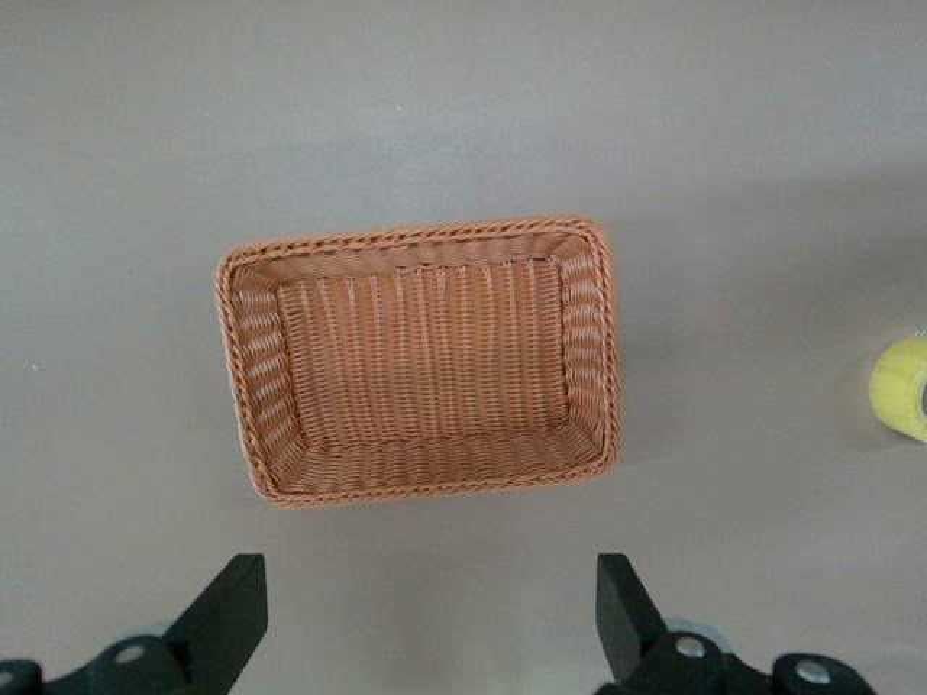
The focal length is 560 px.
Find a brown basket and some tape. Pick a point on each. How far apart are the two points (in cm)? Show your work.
Brown basket: at (601, 349), depth ≈ 49.4 cm
Tape: at (904, 387), depth ≈ 53.7 cm
Difference across the image ≈ 30.6 cm
Depth difference = 53.7 - 49.4 = 4.3 cm
Distance = √(difference across the image² + depth difference²) = √(30.6² + 4.3²) = 30.9 cm
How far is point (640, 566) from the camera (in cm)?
59.9
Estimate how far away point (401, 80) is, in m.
0.508
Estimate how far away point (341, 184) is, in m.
0.524
